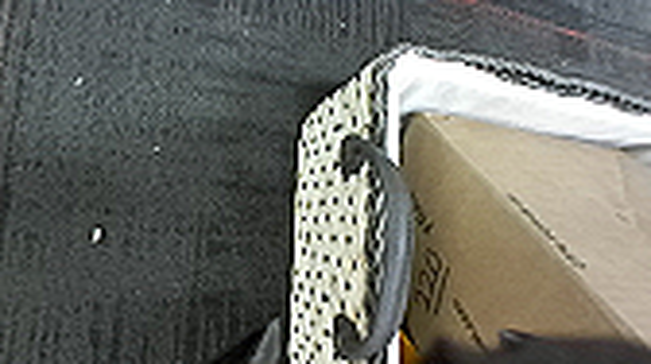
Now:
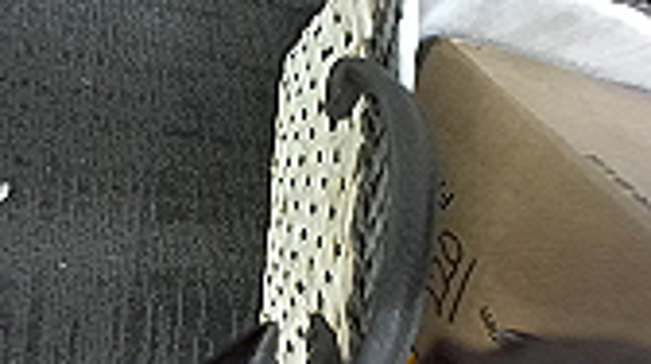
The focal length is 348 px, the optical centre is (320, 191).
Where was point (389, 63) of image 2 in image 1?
[383, 145]
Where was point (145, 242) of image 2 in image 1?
[198, 271]
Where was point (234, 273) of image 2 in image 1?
[267, 294]
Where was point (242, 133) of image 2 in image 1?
[270, 182]
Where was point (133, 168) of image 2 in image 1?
[190, 213]
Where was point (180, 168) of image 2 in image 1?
[224, 212]
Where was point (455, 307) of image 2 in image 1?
[438, 303]
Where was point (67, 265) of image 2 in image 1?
[141, 291]
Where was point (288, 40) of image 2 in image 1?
[304, 109]
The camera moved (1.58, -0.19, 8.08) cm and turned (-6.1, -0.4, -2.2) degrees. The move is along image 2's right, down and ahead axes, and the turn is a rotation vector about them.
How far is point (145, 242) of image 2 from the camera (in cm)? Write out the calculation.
In image 1: (198, 271)
Lens distortion: small
Without the rotation = (198, 271) rotated by (6.1, 0.4, 2.2) degrees = (201, 228)
Disparity in x = 201 - 145 = 56 px
Pixels from centre = 201 - 320 = -119 px
Depth = (focal length * move right - pixels from centre * move ahead) / disparity = (348 * 1.58 - (-119) * 8.08) / 56 = (549.84 - (-961.52)) / 56 = 1511.36 / 56 = 27.0 cm
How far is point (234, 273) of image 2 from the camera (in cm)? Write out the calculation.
In image 1: (267, 294)
Lens distortion: small
Without the rotation = (267, 294) rotated by (6.1, 0.4, 2.2) degrees = (268, 253)
Disparity in x = 268 - 234 = 34 px
Pixels from centre = 268 - 320 = -52 px
Depth = (focal length * move right - pixels from centre * move ahead) / disparity = (348 * 1.58 - (-52) * 8.08) / 34 = (549.84 - (-420.16)) / 34 = 970 / 34 = 28.5 cm
